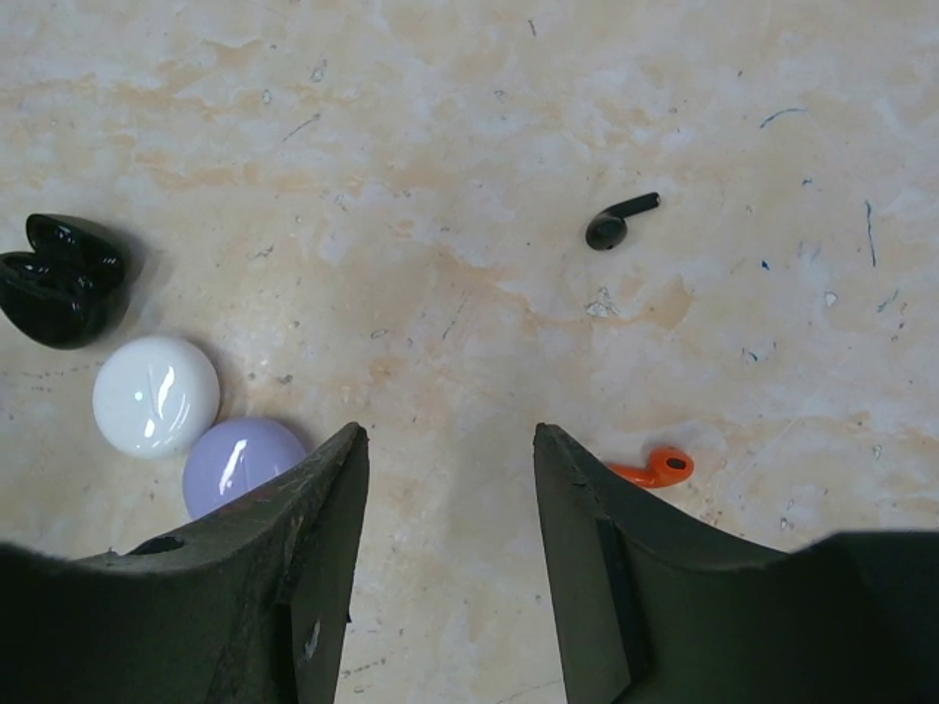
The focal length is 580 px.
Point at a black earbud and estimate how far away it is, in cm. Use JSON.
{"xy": [608, 228], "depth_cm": 21.1}
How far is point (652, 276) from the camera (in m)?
0.218
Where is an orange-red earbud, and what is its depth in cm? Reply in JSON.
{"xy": [669, 465], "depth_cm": 20.5}
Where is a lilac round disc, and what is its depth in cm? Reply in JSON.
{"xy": [242, 453], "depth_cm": 21.2}
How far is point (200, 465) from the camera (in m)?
0.214
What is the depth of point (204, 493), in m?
0.212
